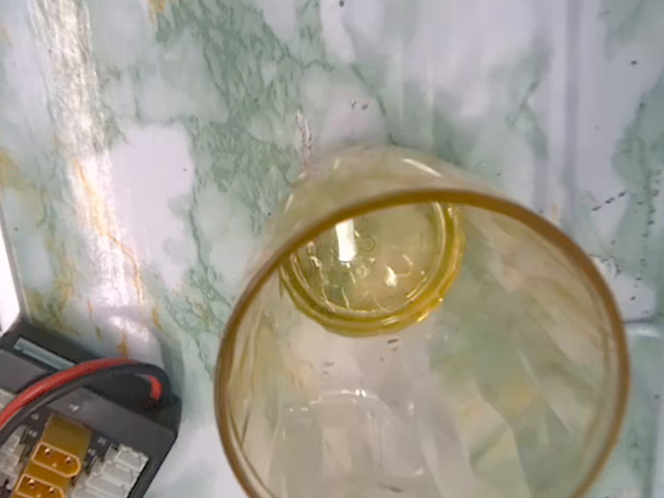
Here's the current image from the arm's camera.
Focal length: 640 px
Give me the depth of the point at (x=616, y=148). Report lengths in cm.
21.3 cm.
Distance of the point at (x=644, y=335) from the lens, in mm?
237 mm.
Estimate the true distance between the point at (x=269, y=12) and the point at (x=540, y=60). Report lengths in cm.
8.5 cm.
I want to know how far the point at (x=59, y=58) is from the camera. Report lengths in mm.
188 mm.
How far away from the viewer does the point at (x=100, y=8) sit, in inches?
7.3 in.
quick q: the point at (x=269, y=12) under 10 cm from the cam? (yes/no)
No.
